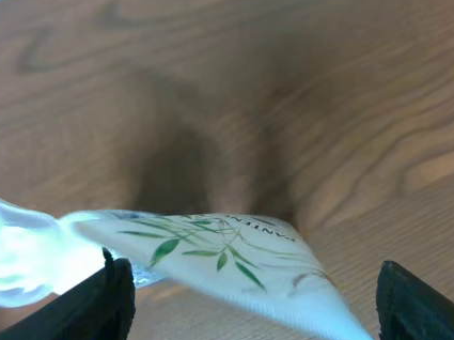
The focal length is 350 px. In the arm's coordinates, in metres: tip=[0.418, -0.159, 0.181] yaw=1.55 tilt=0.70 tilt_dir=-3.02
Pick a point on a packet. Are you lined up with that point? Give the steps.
Packet: at (31, 268)
Spot straight below the gripper: (282, 265)
Offset right in the image ≈ -0.089 m
Offset up in the image ≈ 0.002 m
Image right, in the arm's axes = (cos(yaw), sin(yaw)) = (cos(1.55), sin(1.55)) = (0.021, 1.000)
Image up, in the arm's axes = (-sin(yaw), cos(yaw)) = (-1.000, 0.021)
Move = offset right · image right + offset up · image up = -0.089 · (0.021, 1.000) + 0.002 · (-1.000, 0.021) = (-0.004, -0.089) m
New position = tip + move = (0.418, -0.159) + (-0.004, -0.089) = (0.414, -0.248) m
Length of the move = √((-0.004)² + (-0.089)²) = 0.089 m
Lined up (within 0.02 m)? 0.089 ≥ 0.02, so no
